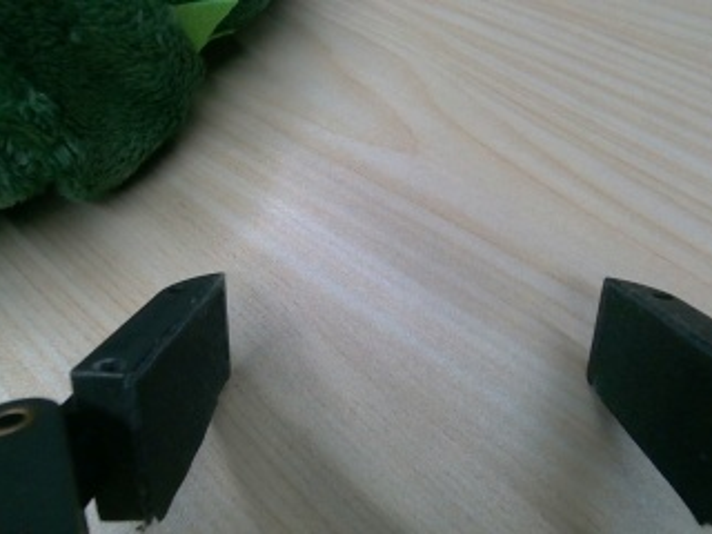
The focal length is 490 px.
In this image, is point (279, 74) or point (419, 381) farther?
point (279, 74)

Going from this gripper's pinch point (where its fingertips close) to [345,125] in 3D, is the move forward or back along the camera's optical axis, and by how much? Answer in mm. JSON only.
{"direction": "forward", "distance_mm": 27}

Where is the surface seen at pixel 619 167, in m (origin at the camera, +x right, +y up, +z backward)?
(0.072, 0.027, -0.131)

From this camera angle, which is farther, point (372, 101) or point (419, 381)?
point (372, 101)

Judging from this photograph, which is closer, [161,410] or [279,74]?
[161,410]

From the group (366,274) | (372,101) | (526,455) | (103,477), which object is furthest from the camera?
(372,101)

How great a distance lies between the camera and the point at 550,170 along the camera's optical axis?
0.430 feet

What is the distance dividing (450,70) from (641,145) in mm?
60

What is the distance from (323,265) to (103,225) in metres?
0.057

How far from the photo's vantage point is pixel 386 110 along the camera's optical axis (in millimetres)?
142

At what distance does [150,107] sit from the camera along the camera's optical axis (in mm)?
124

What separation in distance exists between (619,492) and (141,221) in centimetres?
12.3

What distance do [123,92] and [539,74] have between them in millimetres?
120

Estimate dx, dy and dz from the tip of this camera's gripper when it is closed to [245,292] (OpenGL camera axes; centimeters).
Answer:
(-3.6, 0.1, -0.1)

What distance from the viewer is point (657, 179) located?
5.09 inches

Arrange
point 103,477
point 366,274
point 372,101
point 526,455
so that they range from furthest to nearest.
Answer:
1. point 372,101
2. point 366,274
3. point 526,455
4. point 103,477

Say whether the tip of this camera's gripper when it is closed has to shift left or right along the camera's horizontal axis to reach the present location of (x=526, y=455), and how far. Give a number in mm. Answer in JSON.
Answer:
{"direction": "right", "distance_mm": 24}

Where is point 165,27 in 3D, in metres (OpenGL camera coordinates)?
(-0.046, 0.058, -0.118)

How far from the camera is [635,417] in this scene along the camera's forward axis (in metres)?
0.077

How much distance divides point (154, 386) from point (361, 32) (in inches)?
5.42

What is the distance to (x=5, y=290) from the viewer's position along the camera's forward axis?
0.373 ft

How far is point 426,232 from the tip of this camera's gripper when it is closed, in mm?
19

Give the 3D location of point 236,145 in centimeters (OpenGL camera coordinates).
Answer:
(-3.3, 3.4, -13.6)

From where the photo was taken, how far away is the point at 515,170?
13.1cm

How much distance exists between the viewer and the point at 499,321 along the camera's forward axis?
0.109 metres

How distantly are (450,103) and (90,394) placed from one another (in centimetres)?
12.2

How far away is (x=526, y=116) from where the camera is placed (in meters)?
0.141
